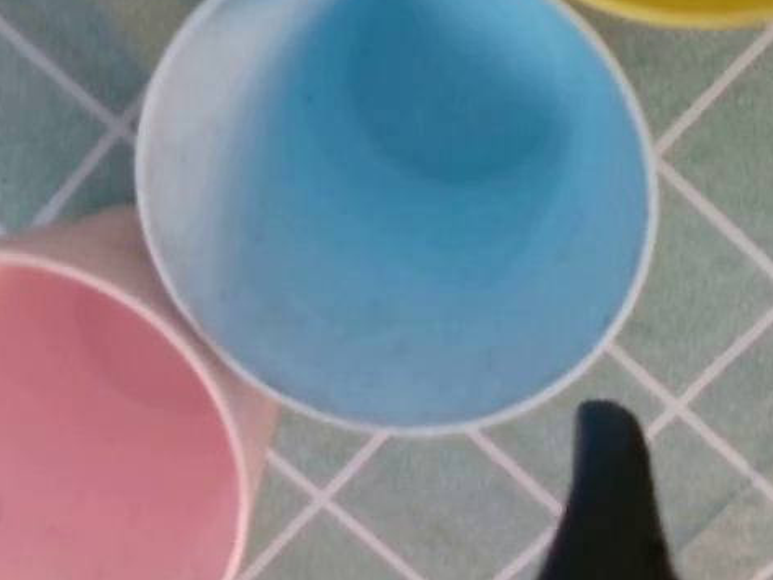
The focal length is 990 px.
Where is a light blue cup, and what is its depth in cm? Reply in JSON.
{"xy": [397, 176], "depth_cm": 23.3}
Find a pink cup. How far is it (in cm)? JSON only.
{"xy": [102, 443], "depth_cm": 23.6}
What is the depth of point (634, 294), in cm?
15.2
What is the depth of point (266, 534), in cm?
26.3
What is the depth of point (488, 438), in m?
0.254
